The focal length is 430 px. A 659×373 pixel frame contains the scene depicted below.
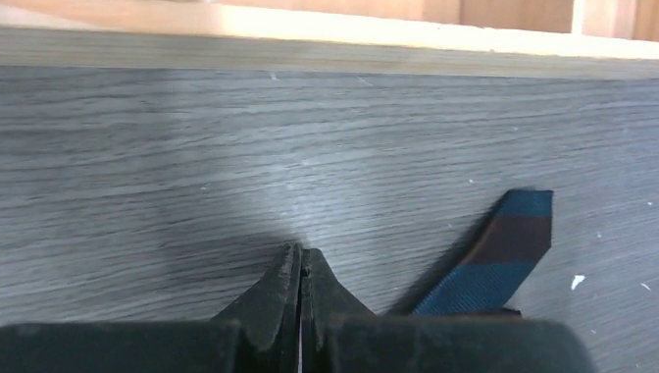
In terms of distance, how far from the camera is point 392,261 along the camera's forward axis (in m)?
0.171

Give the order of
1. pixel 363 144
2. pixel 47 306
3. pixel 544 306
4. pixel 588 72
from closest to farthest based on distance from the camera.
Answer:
pixel 47 306
pixel 363 144
pixel 588 72
pixel 544 306

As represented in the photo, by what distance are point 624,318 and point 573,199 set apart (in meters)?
0.093

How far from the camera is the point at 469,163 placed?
0.600 ft

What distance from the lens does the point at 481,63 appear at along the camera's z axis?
0.140 m

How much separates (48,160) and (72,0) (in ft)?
0.204

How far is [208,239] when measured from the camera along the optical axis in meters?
0.136

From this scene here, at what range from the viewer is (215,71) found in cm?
13.1

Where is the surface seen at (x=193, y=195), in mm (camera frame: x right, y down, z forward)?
(-43, 3, 132)

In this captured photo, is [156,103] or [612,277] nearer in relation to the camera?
[156,103]

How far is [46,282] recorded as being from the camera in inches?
4.55

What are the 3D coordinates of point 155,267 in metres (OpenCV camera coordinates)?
(-0.055, 0.025, 0.129)

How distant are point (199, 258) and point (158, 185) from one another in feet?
0.089

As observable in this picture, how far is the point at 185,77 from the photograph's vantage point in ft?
0.417

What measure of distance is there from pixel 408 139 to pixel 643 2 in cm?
14.0

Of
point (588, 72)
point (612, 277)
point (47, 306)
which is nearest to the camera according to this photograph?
point (47, 306)

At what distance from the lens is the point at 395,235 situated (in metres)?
0.170

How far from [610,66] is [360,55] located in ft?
0.342

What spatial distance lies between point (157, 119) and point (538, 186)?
6.72 inches

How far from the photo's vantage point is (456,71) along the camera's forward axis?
0.526 feet

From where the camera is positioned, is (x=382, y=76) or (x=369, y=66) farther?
(x=382, y=76)

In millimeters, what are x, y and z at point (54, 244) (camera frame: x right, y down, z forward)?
(-79, 17, 116)

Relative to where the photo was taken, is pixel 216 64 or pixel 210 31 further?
pixel 216 64
